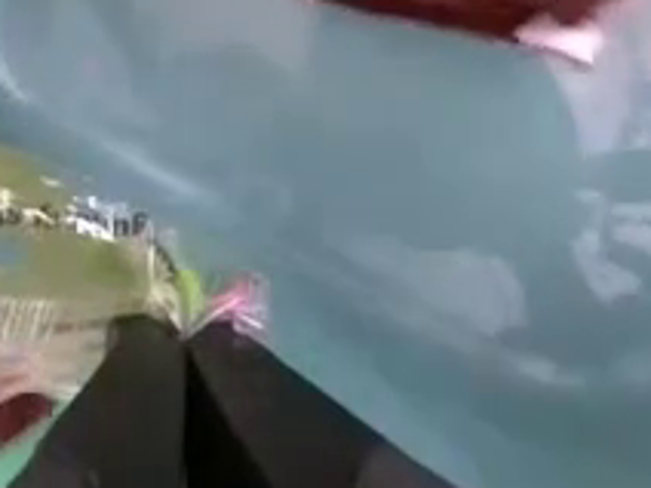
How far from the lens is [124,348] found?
0.092 m

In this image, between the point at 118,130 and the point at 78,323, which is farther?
the point at 118,130

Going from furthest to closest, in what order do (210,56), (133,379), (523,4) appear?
(210,56) → (523,4) → (133,379)

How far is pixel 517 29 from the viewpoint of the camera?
14.6 centimetres

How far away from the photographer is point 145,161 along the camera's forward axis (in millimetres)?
172

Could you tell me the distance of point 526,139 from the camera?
0.545 ft

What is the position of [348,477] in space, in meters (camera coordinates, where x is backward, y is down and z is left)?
(-0.071, 0.016, -0.001)

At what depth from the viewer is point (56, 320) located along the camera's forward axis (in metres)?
0.100

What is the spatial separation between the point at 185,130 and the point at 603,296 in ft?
0.233

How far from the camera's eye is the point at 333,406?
83 mm

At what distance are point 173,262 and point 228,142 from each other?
0.069m

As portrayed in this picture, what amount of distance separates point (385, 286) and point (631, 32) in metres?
0.053

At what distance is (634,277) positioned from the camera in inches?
6.65

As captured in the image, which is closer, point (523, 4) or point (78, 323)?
point (78, 323)

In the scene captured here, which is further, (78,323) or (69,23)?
(69,23)

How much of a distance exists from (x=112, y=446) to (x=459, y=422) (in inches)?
4.09

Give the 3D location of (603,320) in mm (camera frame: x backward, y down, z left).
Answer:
(-170, 12, -41)

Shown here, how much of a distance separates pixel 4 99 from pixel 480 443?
98 mm

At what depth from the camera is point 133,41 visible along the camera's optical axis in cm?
16.9

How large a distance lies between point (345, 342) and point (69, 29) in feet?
0.235

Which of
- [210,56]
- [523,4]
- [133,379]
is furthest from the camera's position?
[210,56]

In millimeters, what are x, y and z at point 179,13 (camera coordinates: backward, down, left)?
(-167, -39, 25)

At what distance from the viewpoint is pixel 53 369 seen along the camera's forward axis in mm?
102
